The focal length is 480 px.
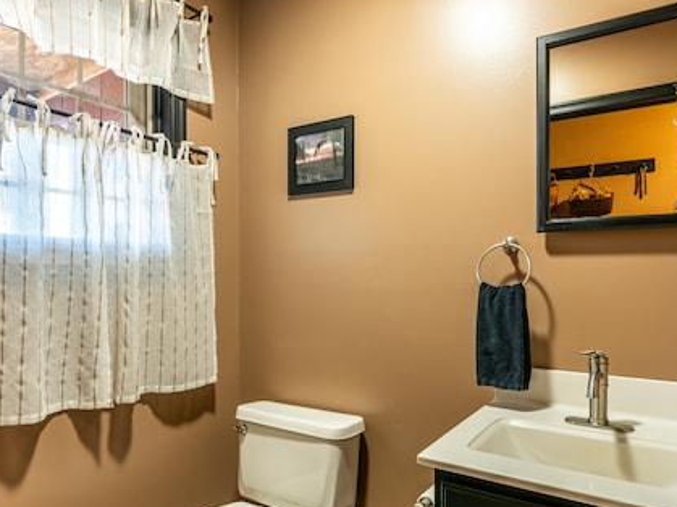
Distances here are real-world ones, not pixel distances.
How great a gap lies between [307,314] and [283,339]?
6.8 inches

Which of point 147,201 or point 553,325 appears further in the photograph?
point 147,201

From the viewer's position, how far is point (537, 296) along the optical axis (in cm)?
140

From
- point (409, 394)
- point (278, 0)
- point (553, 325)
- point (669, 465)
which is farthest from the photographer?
point (278, 0)

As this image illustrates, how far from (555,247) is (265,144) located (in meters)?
1.28

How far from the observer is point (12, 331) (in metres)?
1.44

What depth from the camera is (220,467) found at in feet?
6.75

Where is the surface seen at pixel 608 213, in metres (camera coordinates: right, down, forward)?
(0.76, -0.11, 1.28)

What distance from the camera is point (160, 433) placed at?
185cm

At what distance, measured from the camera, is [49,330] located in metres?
1.52

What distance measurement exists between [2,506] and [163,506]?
0.56 m

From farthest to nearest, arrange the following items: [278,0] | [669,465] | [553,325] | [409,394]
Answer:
[278,0]
[409,394]
[553,325]
[669,465]

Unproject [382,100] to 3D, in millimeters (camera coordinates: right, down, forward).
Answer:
(165, -550, 1750)

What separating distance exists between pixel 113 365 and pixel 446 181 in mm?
1295

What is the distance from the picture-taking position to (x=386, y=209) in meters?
1.72

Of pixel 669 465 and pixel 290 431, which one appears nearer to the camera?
pixel 669 465

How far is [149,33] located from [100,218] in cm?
72

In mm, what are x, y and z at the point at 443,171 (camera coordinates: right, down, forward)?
(359, -272, 1596)

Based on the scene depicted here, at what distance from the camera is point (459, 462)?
99 cm

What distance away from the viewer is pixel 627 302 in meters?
1.26

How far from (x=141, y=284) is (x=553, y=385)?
4.66 feet

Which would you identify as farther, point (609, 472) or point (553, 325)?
point (553, 325)

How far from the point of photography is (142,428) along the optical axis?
1.80 meters
